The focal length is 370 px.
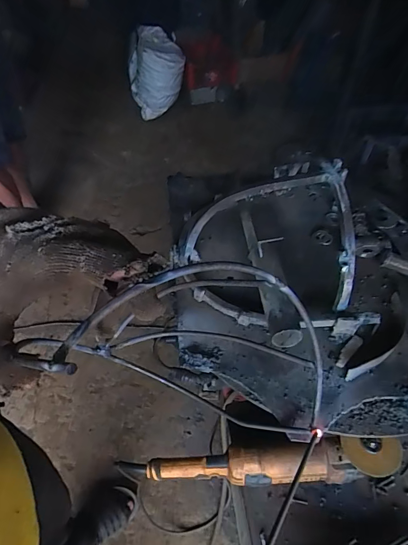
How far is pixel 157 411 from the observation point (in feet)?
3.936

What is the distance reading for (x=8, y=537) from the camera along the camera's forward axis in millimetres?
249

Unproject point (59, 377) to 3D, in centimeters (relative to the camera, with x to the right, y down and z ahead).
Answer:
(-49.8, 36.3, 126.3)

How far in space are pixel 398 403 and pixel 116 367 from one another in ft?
3.535

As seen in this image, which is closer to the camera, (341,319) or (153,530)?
(341,319)

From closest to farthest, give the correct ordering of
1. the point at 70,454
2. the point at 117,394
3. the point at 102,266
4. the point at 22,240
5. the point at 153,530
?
1. the point at 102,266
2. the point at 22,240
3. the point at 153,530
4. the point at 70,454
5. the point at 117,394

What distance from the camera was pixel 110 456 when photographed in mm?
1114

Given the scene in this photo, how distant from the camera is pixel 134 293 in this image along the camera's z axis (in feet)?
0.617

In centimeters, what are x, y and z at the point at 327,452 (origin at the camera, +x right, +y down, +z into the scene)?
(18.9, 27.5, 55.9)

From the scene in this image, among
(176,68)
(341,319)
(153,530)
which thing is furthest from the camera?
(176,68)

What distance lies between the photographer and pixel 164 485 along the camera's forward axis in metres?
1.056

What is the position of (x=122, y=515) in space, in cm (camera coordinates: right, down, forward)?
(-22.1, 65.7, 99.0)

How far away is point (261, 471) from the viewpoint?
557 mm

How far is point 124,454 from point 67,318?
571 millimetres

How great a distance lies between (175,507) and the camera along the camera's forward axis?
3.334 feet

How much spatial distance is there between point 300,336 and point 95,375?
105.7 centimetres

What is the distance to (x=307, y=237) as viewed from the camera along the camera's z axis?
0.520 meters

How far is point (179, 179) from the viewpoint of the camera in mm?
590

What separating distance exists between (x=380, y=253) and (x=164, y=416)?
3.056ft

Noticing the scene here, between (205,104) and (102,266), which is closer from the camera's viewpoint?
(102,266)

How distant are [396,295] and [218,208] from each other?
0.237 metres

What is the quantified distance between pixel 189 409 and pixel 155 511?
292 mm

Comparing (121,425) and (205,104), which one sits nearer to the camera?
(121,425)
